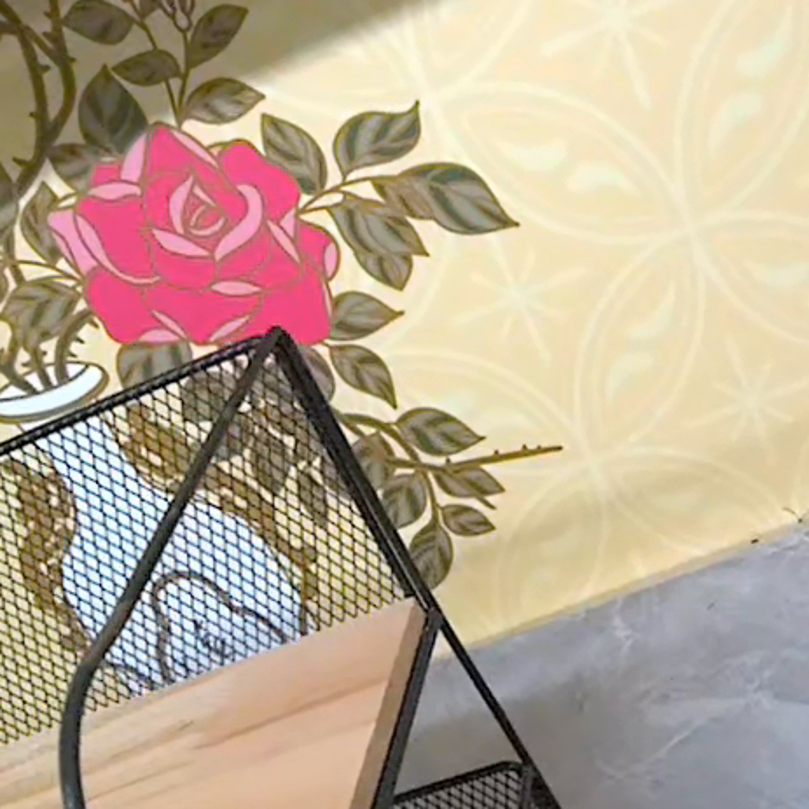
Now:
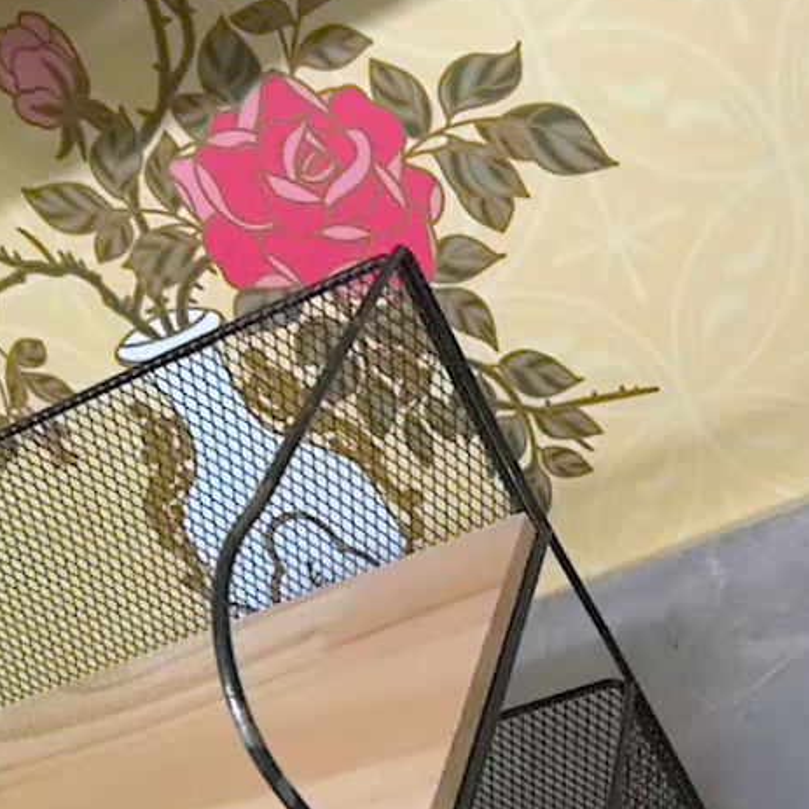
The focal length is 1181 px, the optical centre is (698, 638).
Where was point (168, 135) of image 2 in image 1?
[46, 185]
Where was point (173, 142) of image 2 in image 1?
[52, 192]
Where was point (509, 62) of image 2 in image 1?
[407, 120]
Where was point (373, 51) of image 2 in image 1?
[264, 106]
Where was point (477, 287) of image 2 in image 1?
[374, 344]
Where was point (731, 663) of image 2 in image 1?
[636, 728]
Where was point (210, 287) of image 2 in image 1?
[91, 341]
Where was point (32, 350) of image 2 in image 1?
out of view
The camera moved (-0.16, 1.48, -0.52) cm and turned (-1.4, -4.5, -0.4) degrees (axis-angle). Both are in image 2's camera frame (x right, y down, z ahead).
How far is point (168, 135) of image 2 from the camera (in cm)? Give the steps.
Match in image 1: (46, 185)
Lens distortion: small, but non-square pixels can throw off triangulation
Depth ≈ 56.8 cm
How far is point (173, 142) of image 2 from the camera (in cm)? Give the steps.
Match in image 1: (52, 192)
Lens distortion: small, but non-square pixels can throw off triangulation
Depth ≈ 56.9 cm
